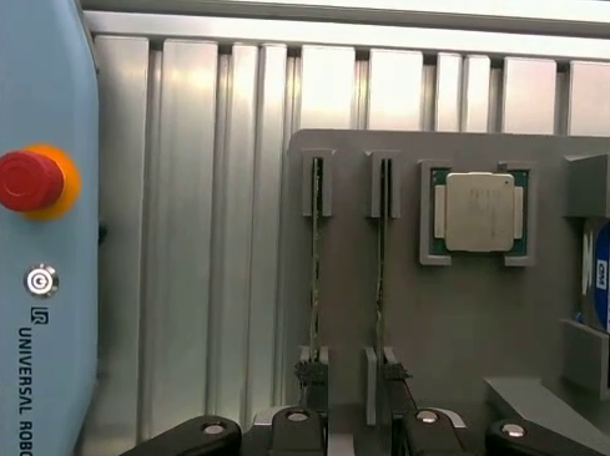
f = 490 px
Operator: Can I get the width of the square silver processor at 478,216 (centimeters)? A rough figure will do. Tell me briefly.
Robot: The breadth of the square silver processor at 478,216 is about 4 centimeters.
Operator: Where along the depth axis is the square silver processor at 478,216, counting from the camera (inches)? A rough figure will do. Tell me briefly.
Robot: Along the camera's viewing axis, the square silver processor at 478,216 is 11 inches out.
